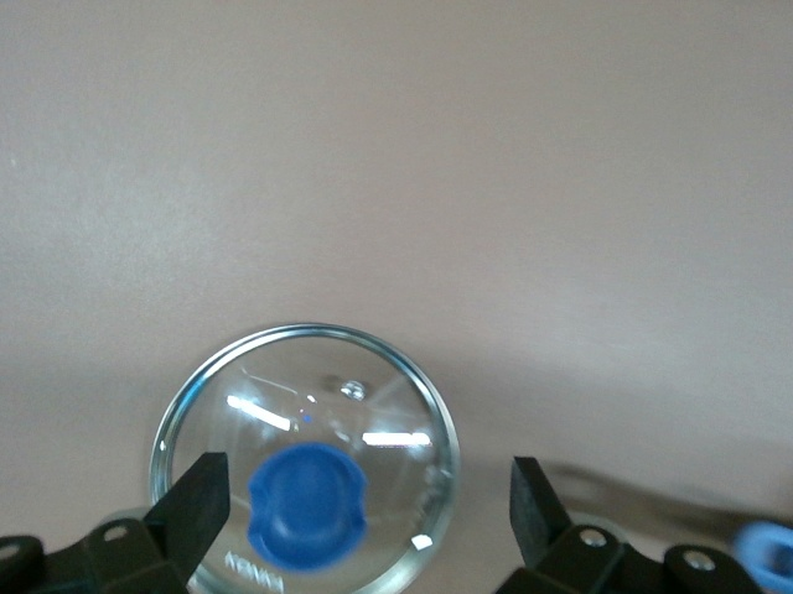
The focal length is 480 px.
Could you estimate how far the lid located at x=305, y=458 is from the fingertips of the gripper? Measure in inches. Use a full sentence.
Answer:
The lid located at x=305, y=458 lies roughly 2.8in from the fingertips.
